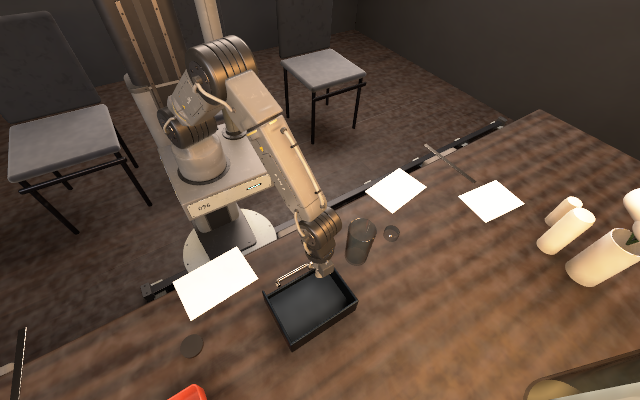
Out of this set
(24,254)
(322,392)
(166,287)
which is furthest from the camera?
(24,254)

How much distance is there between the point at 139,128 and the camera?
2325 mm

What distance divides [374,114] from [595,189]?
1774 millimetres

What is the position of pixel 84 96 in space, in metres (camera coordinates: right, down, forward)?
(-1.310, -0.576, 1.626)

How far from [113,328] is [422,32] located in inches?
135.16

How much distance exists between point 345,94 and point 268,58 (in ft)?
3.476

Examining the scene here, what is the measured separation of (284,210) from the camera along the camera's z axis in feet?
6.053

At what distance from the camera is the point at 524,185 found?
3.338 feet

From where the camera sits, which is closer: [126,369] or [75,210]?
[126,369]

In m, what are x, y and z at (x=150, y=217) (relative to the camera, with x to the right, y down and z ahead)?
(-1.028, 0.106, 1.774)

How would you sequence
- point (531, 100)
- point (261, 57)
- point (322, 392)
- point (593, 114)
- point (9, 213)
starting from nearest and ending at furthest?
point (322, 392) < point (9, 213) < point (593, 114) < point (531, 100) < point (261, 57)

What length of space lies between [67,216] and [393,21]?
346.4 cm

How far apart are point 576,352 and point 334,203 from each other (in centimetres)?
131.5

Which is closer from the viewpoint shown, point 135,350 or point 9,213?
point 135,350

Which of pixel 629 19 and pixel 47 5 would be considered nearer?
pixel 629 19

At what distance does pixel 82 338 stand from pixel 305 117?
2.147 meters

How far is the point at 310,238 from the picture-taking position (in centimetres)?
58.5

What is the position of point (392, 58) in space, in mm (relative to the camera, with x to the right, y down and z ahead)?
(818, -1596, 3298)

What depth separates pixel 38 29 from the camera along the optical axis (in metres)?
1.359

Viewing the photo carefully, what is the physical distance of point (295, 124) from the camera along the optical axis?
243.3 cm

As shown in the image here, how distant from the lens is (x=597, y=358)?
2.185 feet

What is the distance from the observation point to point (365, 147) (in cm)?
227.2

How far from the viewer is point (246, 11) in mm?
2968
